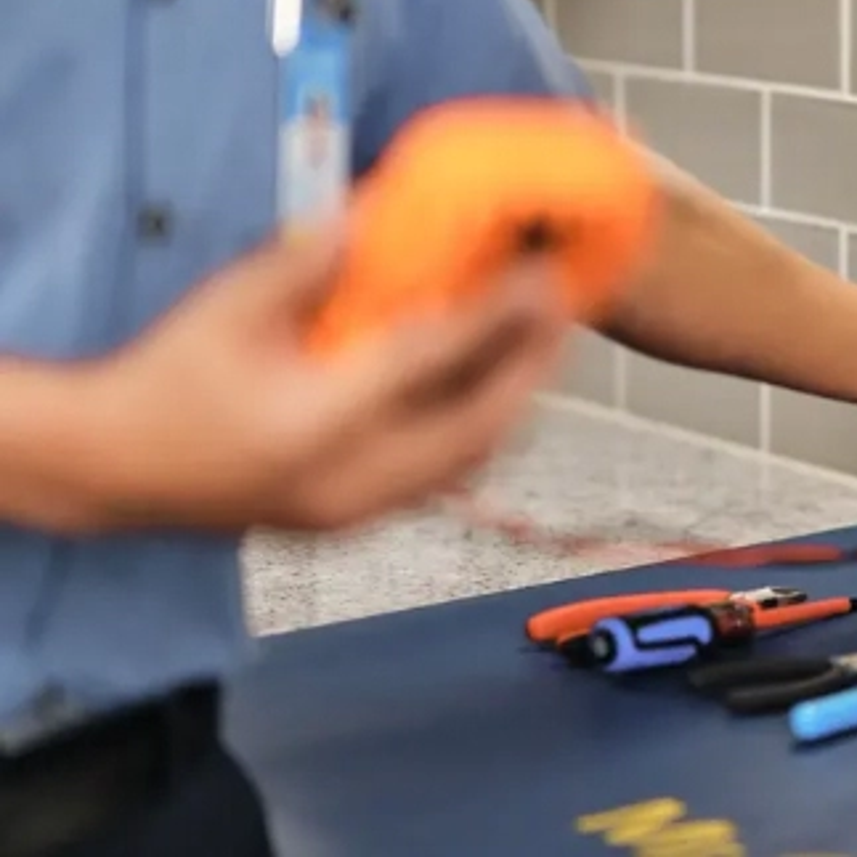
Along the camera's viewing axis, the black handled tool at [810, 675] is two hundred twenty-six centimetres out.
